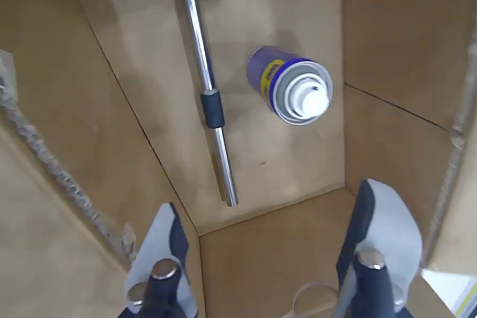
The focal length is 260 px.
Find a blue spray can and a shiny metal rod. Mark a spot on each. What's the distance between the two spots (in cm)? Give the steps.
Blue spray can: at (291, 87), depth ≈ 17.3 cm
Shiny metal rod: at (206, 84), depth ≈ 24.2 cm
Difference across the image ≈ 8.2 cm
Depth difference = 24.2 − 17.3 = 6.9 cm
Distance = √(difference across the image² + depth difference²) = √(8.2² + 6.9²) = 10.7 cm
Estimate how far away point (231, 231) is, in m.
0.348
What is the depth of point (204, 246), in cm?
33.7
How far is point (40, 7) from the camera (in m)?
0.133
